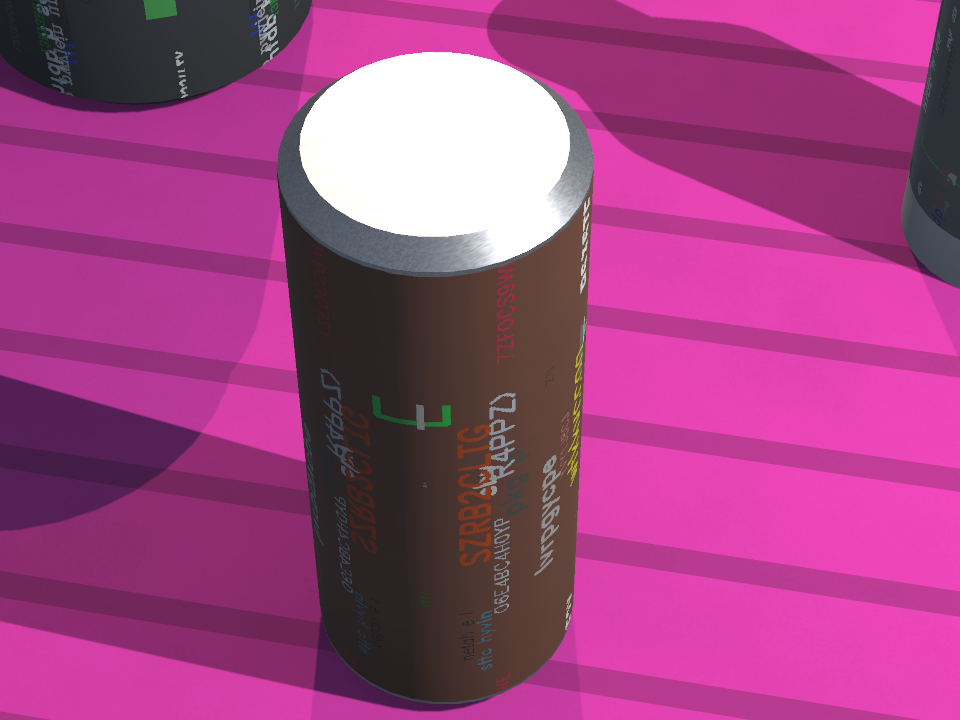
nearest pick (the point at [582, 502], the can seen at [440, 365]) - the can seen at [440, 365]
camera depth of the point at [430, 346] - 0.37 metres
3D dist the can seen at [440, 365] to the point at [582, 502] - 0.12 metres
